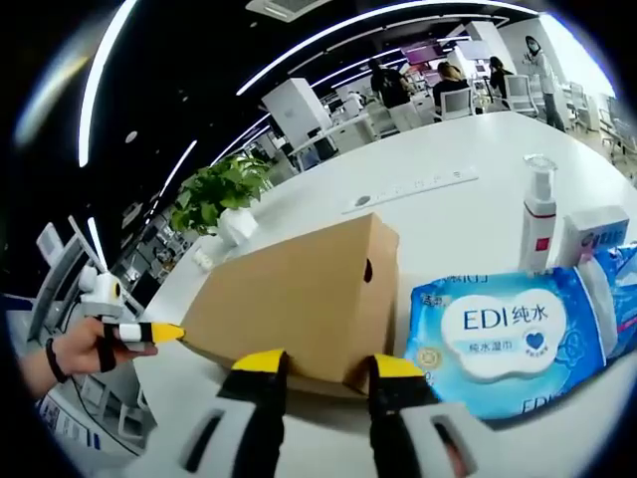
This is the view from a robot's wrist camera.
distance from camera to pixel [238, 348] (cm) = 14.3
pixel [287, 224] behind pixel [288, 341] (depth) (cm) = 45.5
distance to pixel [318, 129] minus distance to pixel [249, 193] (cm) = 404.0
sensor-to-pixel [302, 86] distance (cm) = 420.2
viewer distance to pixel [330, 118] (cm) = 472.9
measured distance pixel [330, 118] to pixel [238, 348] (cm) = 592.9
distance between pixel [288, 341] and pixel [287, 224] (cm) = 48.5
